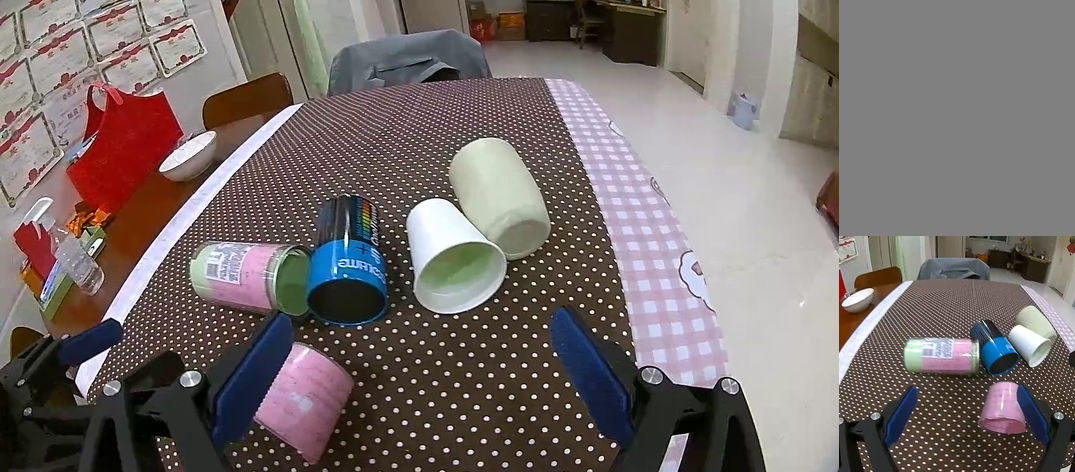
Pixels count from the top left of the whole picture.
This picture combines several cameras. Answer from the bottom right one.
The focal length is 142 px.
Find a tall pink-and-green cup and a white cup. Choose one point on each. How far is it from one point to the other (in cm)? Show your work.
Tall pink-and-green cup: pixel (942, 358), depth ≈ 23.3 cm
White cup: pixel (1030, 344), depth ≈ 26.9 cm
Offset in the image plane ≈ 17.4 cm
Depth offset = 26.9 - 23.3 = 3.6 cm
Total distance = √(offset in the image plane² + depth offset²) = √(17.4² + 3.6²) = 17.8 cm
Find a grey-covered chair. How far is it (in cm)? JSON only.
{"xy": [953, 268], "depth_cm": 87.7}
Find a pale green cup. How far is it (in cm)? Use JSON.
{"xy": [1035, 322], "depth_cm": 32.0}
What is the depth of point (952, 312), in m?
0.45
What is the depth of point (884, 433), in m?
0.06
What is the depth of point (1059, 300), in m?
2.54
